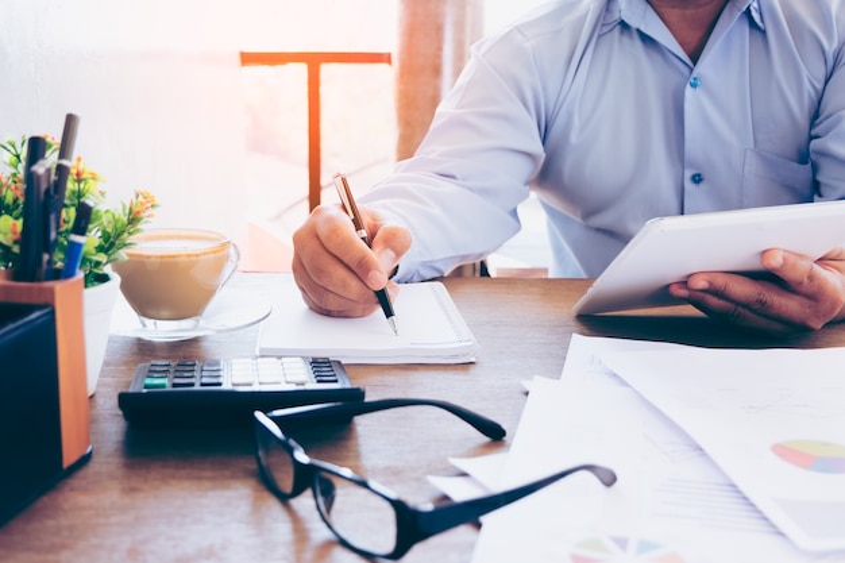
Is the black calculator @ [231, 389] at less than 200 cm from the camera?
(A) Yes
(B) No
A
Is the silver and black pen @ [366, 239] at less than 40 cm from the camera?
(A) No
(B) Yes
A
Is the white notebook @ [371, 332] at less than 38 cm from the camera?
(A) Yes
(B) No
B
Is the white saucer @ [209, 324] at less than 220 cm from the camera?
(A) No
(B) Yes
B
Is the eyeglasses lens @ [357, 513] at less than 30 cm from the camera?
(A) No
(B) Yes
A
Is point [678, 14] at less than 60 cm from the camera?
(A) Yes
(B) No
B
